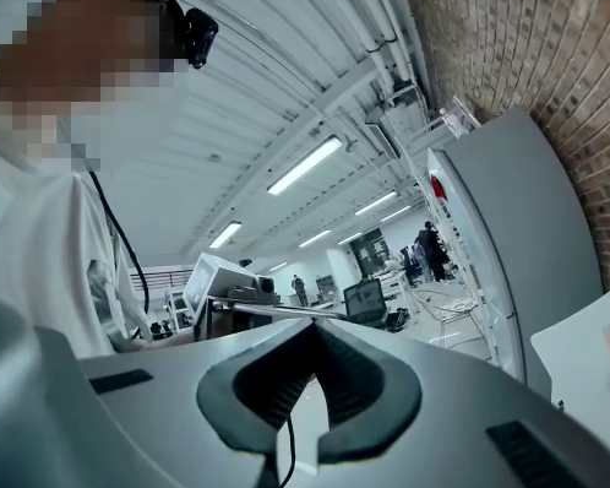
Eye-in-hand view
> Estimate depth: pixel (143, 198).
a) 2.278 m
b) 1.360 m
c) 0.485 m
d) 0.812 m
a
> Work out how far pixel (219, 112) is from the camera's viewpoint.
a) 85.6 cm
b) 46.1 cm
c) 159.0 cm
c
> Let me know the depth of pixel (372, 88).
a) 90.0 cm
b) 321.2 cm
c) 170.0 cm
c
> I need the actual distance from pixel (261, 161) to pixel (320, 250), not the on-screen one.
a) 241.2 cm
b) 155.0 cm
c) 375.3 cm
a
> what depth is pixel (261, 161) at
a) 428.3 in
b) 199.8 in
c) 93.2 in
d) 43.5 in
c
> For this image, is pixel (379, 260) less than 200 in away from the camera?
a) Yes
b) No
a
